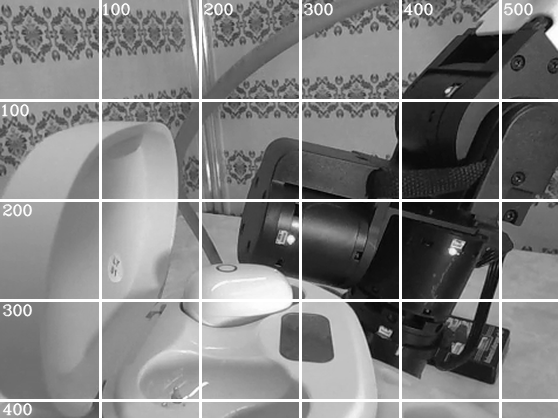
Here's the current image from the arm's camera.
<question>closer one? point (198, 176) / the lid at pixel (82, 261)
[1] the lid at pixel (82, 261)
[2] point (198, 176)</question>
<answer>[1]</answer>
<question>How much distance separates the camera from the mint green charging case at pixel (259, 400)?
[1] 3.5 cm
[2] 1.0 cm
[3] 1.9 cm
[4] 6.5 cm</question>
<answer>[4]</answer>
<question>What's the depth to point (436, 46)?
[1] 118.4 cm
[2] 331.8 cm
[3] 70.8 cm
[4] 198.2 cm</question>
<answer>[3]</answer>
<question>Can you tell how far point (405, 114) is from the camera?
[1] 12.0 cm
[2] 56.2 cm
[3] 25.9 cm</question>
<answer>[3]</answer>
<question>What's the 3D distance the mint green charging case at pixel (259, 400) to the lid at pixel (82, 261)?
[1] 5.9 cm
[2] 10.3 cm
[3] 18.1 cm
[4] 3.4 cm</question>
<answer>[4]</answer>
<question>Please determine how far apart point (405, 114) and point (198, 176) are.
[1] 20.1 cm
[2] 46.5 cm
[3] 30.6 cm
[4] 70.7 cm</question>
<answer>[4]</answer>
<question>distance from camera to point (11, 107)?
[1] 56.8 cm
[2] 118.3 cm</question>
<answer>[1]</answer>
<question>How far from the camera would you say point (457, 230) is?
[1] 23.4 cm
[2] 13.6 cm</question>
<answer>[1]</answer>
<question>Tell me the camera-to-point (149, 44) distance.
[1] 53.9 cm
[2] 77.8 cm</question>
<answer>[2]</answer>
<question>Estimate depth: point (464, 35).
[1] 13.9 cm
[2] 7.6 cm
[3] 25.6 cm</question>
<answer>[3]</answer>
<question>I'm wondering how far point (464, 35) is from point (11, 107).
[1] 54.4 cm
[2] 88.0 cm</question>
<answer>[1]</answer>
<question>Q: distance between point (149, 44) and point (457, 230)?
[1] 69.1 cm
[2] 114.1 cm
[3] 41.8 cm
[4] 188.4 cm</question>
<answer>[1]</answer>
